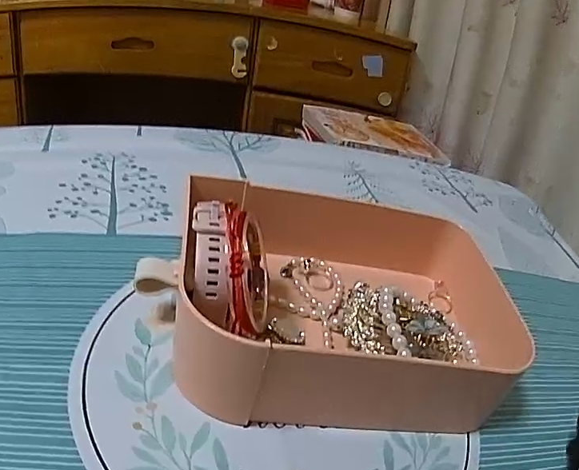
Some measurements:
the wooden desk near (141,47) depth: 96.3 cm
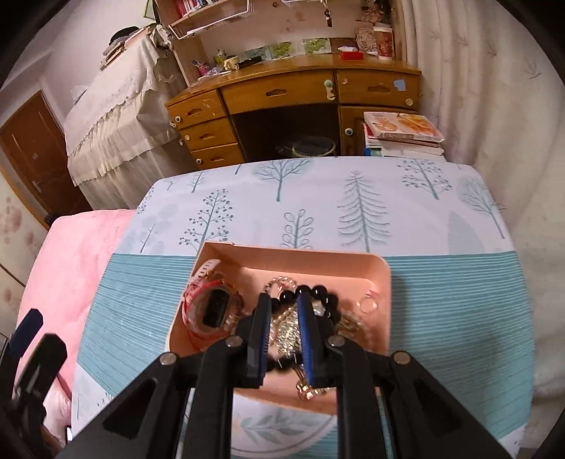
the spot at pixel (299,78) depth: 67.0 cm
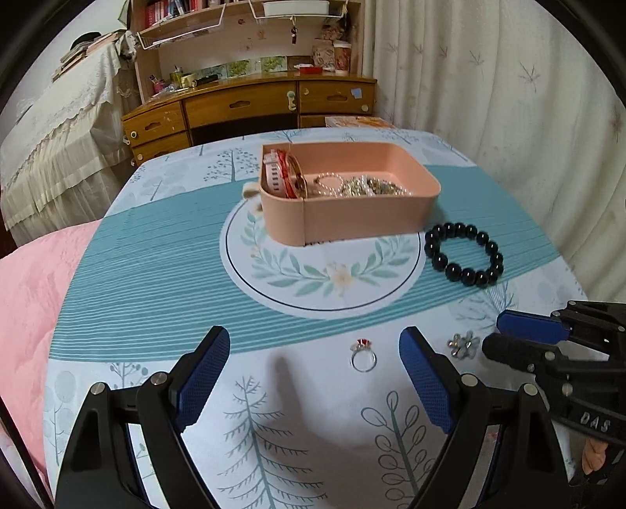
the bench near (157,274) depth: 19.7 cm
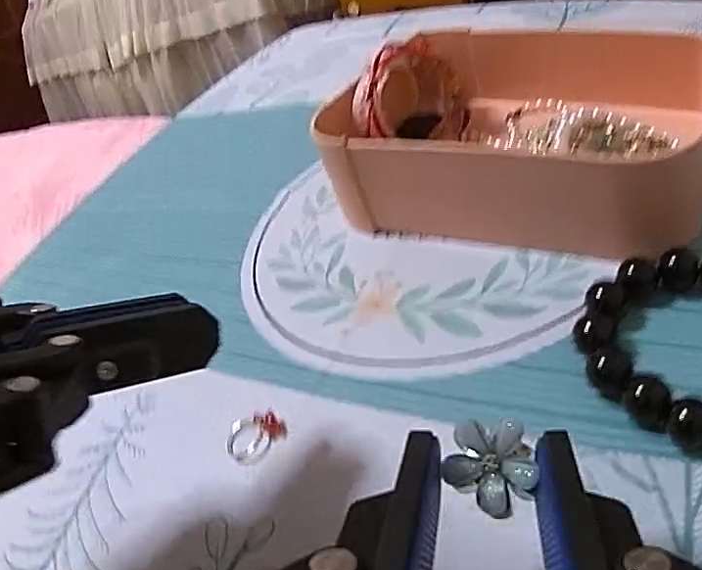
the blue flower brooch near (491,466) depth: 11.7 cm
